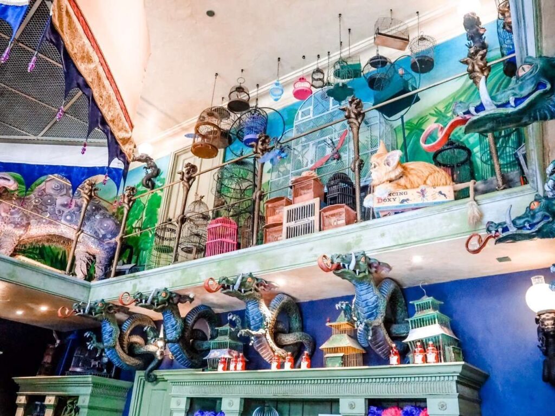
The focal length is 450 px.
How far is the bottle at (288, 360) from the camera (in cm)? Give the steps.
Opposite edges: (289, 352), (289, 369)
Real size ≈ 14.9 cm
Size in the image = 369 − 352 = 17 px
Distance from the camera = focal length × real size ÷ size in the image = 450 × 14.9 ÷ 17 = 394.4 cm
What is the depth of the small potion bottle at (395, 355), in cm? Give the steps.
Opposite edges: (393, 343), (393, 365)
Real size ≈ 17.0 cm
Size in the image = 365 − 343 = 22 px
Distance from the camera = focal length × real size ÷ size in the image = 450 × 17.0 ÷ 22 = 347.7 cm
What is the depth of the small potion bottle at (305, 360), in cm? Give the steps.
Opposite edges: (305, 351), (305, 369)
Real size ≈ 15.6 cm
Size in the image = 369 − 351 = 18 px
Distance from the camera = focal length × real size ÷ size in the image = 450 × 15.6 ÷ 18 = 390.0 cm
